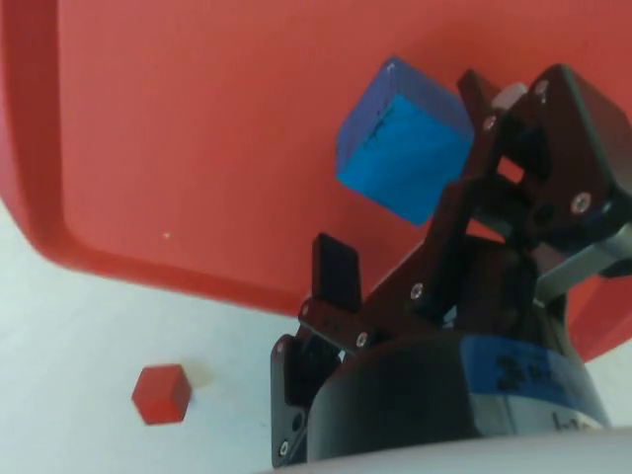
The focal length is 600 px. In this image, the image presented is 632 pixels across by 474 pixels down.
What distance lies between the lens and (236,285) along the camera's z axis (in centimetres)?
37.9

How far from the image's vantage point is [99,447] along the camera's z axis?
49.7cm

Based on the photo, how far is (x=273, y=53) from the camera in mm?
289

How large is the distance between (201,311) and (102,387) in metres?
0.117

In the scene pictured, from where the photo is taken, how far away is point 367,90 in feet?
0.917

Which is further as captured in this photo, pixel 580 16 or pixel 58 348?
pixel 58 348

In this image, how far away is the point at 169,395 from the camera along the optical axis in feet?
1.349

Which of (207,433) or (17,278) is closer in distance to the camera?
(17,278)

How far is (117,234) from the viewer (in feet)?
1.184

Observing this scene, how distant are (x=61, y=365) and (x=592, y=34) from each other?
15.53 inches

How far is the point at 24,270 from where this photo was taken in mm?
383

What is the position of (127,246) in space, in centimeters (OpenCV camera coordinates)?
(-11.5, -0.1, 36.6)

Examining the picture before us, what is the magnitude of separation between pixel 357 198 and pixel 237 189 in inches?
2.67

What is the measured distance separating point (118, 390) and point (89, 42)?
26.3 centimetres

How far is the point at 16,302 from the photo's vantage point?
0.401 meters

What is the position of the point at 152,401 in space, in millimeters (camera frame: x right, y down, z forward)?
(-113, 105, 411)

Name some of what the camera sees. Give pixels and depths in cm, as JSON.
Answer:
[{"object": "blue cube", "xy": [402, 153], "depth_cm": 24.2}, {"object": "red tray", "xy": [177, 118], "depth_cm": 31.3}, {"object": "small red cube", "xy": [162, 392], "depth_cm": 41.4}]

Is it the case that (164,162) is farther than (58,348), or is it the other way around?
(58,348)
